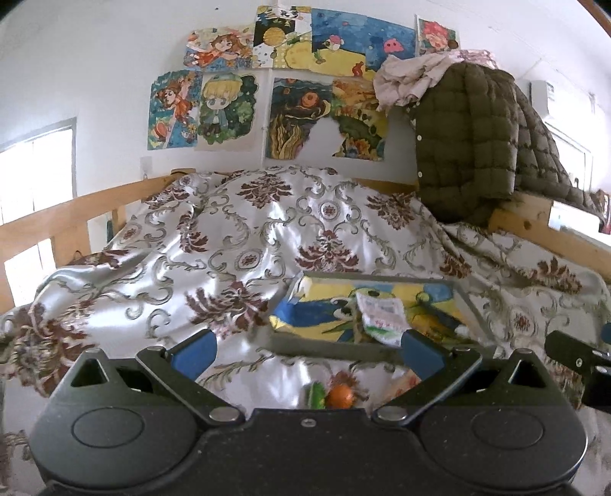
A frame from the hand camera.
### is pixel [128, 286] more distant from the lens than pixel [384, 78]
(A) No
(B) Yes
A

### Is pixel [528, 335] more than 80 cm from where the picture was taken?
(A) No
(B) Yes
A

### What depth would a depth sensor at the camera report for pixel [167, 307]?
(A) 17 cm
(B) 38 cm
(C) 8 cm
B

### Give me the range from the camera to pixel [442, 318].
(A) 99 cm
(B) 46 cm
B

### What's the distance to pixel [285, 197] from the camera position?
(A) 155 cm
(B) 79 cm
B

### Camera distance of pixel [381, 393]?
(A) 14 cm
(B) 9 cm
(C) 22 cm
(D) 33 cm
D

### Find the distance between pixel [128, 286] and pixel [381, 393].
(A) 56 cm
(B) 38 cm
B

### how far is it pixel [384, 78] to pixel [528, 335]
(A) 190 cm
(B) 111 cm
B

